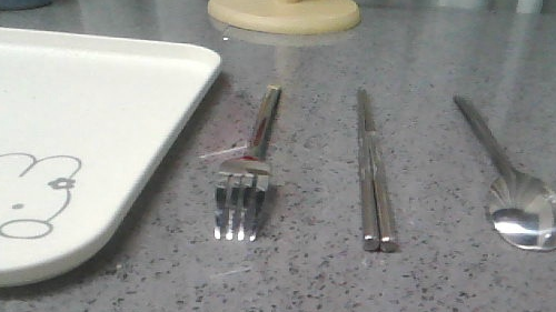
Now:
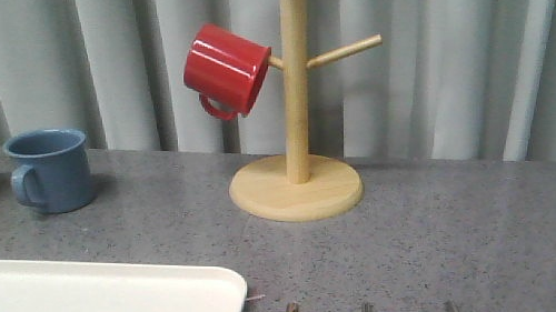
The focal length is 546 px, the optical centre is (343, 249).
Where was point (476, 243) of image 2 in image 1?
[488, 61]
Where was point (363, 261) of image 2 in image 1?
[358, 65]
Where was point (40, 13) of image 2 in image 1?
out of view
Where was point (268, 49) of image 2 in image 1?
out of view
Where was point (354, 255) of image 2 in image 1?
[348, 60]
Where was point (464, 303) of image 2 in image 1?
[475, 99]
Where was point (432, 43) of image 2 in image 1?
out of view
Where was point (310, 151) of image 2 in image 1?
out of view
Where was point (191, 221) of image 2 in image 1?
[161, 24]
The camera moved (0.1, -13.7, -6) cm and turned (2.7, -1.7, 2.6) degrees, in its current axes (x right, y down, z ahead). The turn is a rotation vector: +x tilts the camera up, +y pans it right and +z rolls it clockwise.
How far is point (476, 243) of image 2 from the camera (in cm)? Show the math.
In image 1: (488, 61)
Lens distortion: small
Without the rotation = (488, 61) rotated by (-2.7, 1.7, -2.6) degrees = (495, 81)
Parallax in y = 81 - 243 = -162 px
Pixels from centre = 81 - 249 = -168 px
Depth = (focal length * move down - pixels from centre * move ahead) / parallax = (546 * (-13.7) - (-168) * (-6)) / (-162) = (-7480.2 - 1008) / (-162) = -8488.2 / (-162) = 52.4 cm
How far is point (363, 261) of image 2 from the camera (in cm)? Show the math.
In image 1: (358, 65)
Lens distortion: small
Without the rotation = (358, 65) rotated by (-2.7, 1.7, -2.6) degrees = (366, 92)
Parallax in y = 92 - 261 = -169 px
Pixels from centre = 92 - 249 = -157 px
Depth = (focal length * move down - pixels from centre * move ahead) / parallax = (546 * (-13.7) - (-157) * (-6)) / (-169) = (-7480.2 - 942) / (-169) = -8422.2 / (-169) = 49.8 cm
